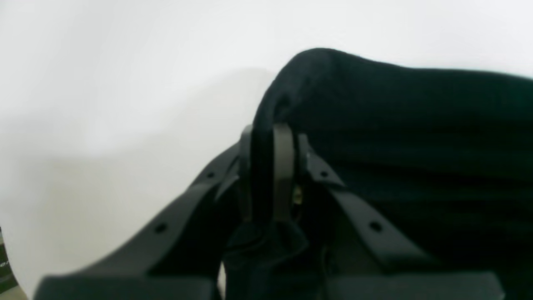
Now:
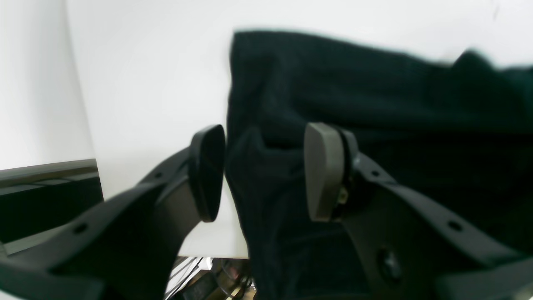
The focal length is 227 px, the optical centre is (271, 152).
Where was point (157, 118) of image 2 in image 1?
[82, 130]
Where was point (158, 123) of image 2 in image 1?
[84, 136]
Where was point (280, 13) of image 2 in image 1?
[279, 23]
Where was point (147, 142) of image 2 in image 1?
[63, 160]
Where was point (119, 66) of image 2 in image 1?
[32, 45]
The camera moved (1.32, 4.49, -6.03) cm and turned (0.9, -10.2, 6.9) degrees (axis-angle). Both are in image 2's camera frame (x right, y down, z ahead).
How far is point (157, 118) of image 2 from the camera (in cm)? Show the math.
Same point in image 1: (82, 130)
Lens distortion: small
Without the rotation = (82, 130) rotated by (-0.9, 10.2, -6.9) degrees = (141, 154)
Parallax in y = 154 - 118 = 36 px
Pixels from centre = 154 - 152 = 2 px
Depth = (focal length * move down - pixels from centre * move ahead) / parallax = (227 * 4.49 - 2 * (-6.03)) / 36 = (1019.23 - (-12.06)) / 36 = 1031.29 / 36 = 28.6 cm
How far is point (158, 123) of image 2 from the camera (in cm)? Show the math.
Same point in image 1: (84, 136)
Lens distortion: small
Without the rotation = (84, 136) rotated by (-0.9, 10.2, -6.9) degrees = (143, 159)
Parallax in y = 159 - 123 = 36 px
Pixels from centre = 159 - 152 = 7 px
Depth = (focal length * move down - pixels from centre * move ahead) / parallax = (227 * 4.49 - 7 * (-6.03)) / 36 = (1019.23 - (-42.21)) / 36 = 1061.44 / 36 = 29.5 cm
